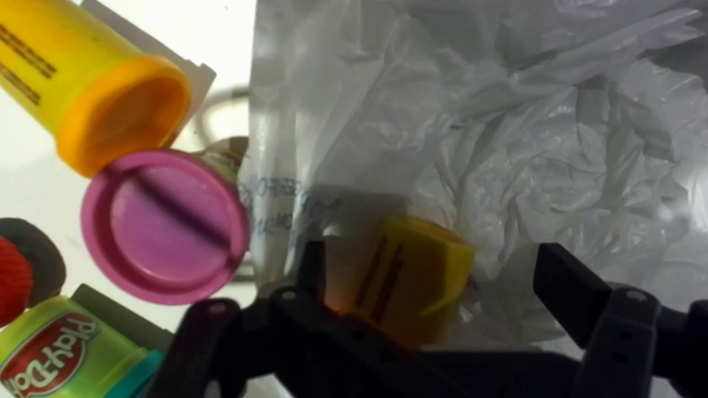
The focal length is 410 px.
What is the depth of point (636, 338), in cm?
9.1
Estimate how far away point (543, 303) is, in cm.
16.8
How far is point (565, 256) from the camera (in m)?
0.14
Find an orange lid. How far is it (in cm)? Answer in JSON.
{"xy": [126, 114], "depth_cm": 13.6}
